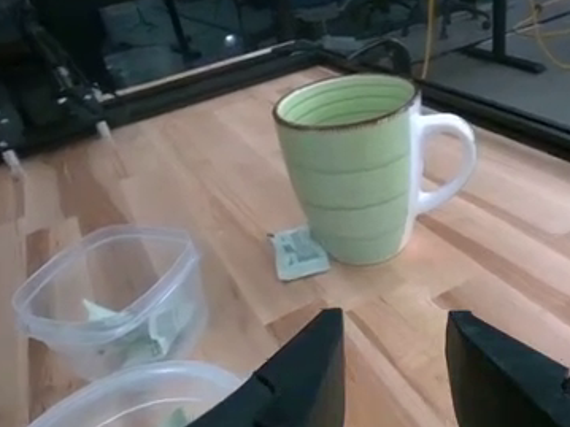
depth of the point at (67,196) (meters): 0.537
camera depth of the point at (115,245) (meters): 0.326
straight-line distance the point at (324,53) to the point at (115,245) (meters): 0.538
the point at (238,145) distance from viewpoint (meters): 0.559
lens-to-point at (562,5) distance (meters): 4.045
camera depth of the point at (261,73) (meters): 0.752
the point at (67,196)–the point at (261,73) distance (meters): 0.334
